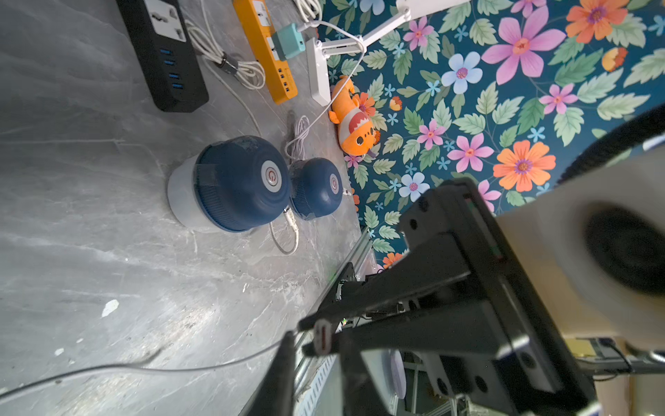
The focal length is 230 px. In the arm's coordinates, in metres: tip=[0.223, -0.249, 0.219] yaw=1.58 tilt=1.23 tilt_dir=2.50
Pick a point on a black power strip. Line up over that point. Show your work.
Black power strip: pixel (153, 19)
Where the gripper would land: (107, 325)
Gap right in the picture ≈ -0.049 m (measured in the arm's xy plane; from this camera angle, the point appears right of the landing spot)
Gap up in the picture ≈ 0.261 m
Picture right, in the arm's axes = (cos(yaw), sin(yaw)) = (cos(1.58), sin(1.58)) = (-0.009, 1.000)
Picture up, in the arm's axes = (-sin(yaw), cos(yaw)) = (-1.000, -0.009)
Move = gap right × picture right + gap up × picture up = -0.049 × (-0.009, 1.000) + 0.261 × (-1.000, -0.009) = (-0.261, -0.051) m
Target = tip + move = (0.223, -0.249) + (-0.261, -0.051) = (-0.038, -0.300) m
Length of the move = √((-0.261)² + (-0.051)²) = 0.266 m
Lined up before moving (within 0.02 m)? 0.266 ≥ 0.02, so no
